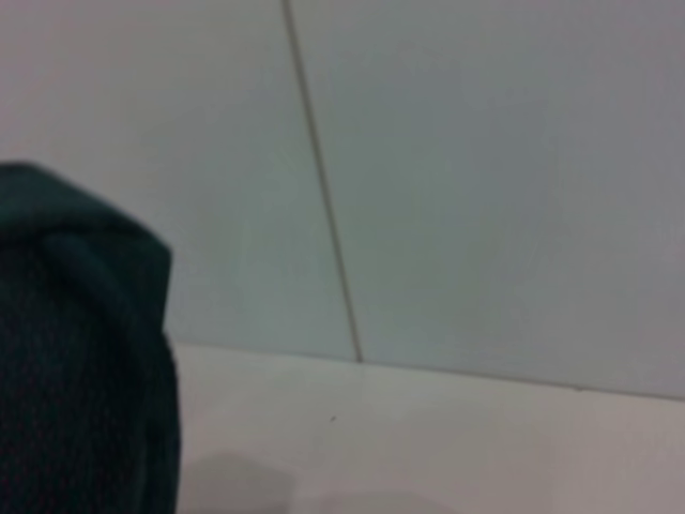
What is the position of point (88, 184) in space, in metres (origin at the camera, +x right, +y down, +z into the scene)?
(-0.226, -0.065, 0.567)

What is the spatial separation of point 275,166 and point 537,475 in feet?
0.88

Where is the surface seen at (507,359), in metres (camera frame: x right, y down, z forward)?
(0.111, 0.070, 0.457)

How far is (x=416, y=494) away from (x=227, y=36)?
0.32m

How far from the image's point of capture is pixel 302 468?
16.58 inches

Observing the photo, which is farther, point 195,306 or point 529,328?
point 195,306

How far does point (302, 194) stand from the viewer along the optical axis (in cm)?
47.2

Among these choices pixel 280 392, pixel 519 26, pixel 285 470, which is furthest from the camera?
pixel 280 392

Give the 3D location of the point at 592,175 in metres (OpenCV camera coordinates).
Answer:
(0.140, -0.049, 0.375)

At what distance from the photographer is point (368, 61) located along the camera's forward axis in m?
0.41

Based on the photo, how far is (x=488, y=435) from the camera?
421 mm

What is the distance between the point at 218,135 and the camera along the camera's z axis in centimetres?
48.2

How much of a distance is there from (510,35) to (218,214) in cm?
26.1

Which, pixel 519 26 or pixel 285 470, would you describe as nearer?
pixel 519 26

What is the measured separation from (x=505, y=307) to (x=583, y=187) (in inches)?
3.92

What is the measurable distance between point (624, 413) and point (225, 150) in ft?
1.08

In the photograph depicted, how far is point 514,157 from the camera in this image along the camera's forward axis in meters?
0.39

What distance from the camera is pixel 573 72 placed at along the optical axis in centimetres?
35.6

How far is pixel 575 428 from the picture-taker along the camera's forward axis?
413 millimetres

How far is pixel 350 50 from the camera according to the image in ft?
1.34

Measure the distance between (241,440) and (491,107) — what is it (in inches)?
11.14

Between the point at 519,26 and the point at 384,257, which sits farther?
the point at 384,257

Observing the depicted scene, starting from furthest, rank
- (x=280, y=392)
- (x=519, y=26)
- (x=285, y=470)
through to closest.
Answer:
(x=280, y=392)
(x=285, y=470)
(x=519, y=26)
